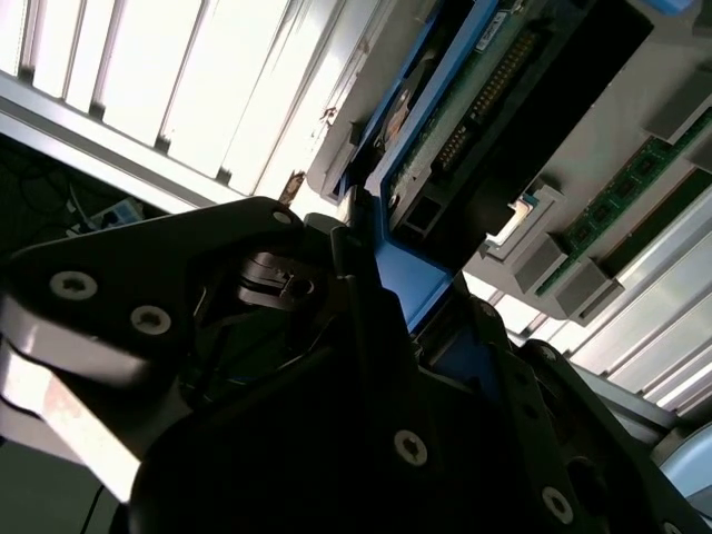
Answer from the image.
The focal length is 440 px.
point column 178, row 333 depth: 6.9 cm
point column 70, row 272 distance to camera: 6.9 cm
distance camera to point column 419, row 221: 12.4 cm
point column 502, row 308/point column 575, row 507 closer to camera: Point column 575, row 507
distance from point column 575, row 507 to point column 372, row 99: 21.5 cm
